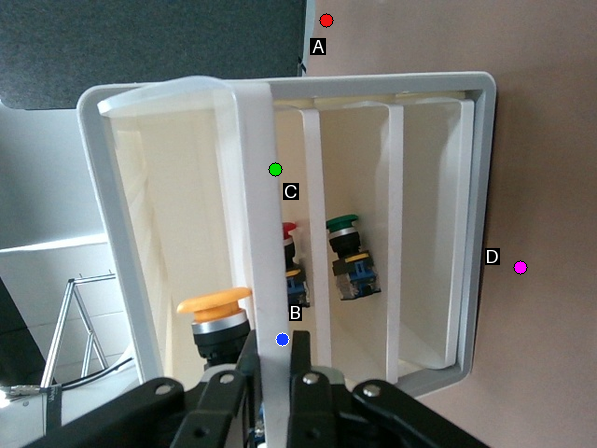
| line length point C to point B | 2.5 inches. |
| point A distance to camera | 22.2 inches. |
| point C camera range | 5.1 inches. |
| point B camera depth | 5.5 inches. |
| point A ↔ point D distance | 18.6 inches. |
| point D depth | 11.3 inches. |
